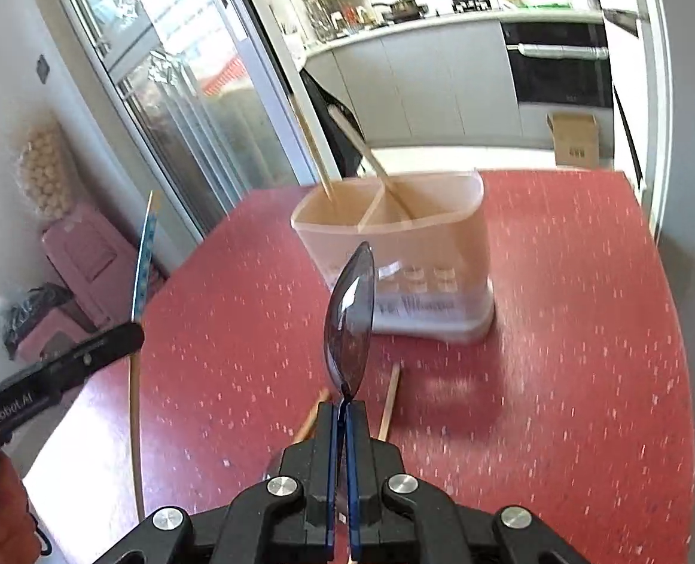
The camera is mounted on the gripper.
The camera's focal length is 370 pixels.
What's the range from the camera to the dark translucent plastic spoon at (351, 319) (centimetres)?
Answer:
12.3
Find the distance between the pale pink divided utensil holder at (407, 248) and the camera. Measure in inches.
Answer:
10.6
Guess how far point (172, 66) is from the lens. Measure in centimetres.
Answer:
72.2
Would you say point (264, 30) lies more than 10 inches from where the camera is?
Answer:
Yes
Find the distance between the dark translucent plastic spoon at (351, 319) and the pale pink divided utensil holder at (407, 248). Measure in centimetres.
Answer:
15.6
